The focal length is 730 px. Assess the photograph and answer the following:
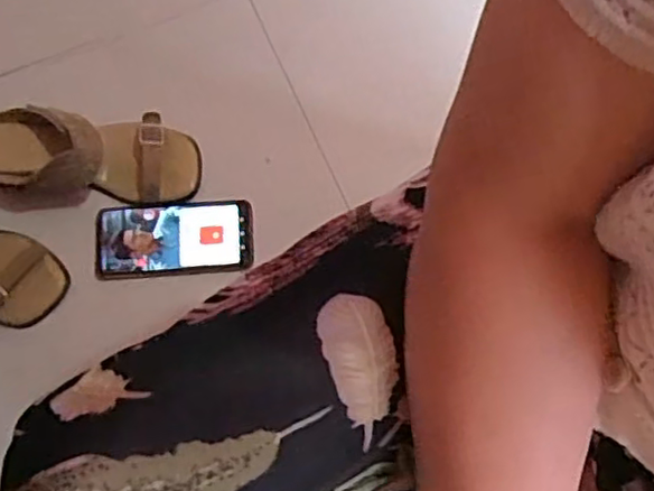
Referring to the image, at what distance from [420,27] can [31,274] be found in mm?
529

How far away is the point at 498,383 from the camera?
0.294m

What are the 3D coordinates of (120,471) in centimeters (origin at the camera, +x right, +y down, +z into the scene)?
(-7.5, 8.2, 26.7)

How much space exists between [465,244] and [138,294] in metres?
0.561

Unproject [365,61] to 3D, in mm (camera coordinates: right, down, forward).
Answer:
(46, -219, 865)

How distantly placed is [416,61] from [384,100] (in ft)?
0.229

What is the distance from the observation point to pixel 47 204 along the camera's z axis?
0.810m

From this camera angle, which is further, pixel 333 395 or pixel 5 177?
pixel 5 177

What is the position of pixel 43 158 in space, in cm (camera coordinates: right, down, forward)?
(-29.5, -9.0, 77.2)

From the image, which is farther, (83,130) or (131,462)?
(83,130)

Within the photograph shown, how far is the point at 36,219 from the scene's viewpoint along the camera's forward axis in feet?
2.646

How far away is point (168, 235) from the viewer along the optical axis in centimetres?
80.0

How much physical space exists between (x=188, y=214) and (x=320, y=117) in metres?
0.185

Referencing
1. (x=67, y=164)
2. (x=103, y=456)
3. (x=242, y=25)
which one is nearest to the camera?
(x=103, y=456)

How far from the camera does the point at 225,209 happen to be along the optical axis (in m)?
0.807

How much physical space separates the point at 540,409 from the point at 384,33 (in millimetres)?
678

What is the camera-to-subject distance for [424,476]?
0.310 metres

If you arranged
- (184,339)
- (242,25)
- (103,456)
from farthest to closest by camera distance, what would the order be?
1. (242,25)
2. (184,339)
3. (103,456)

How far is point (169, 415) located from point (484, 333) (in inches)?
5.03

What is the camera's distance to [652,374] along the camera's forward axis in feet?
0.881

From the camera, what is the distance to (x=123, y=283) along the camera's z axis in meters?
0.788

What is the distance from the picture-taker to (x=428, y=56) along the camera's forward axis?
876 mm

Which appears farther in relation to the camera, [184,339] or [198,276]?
[198,276]
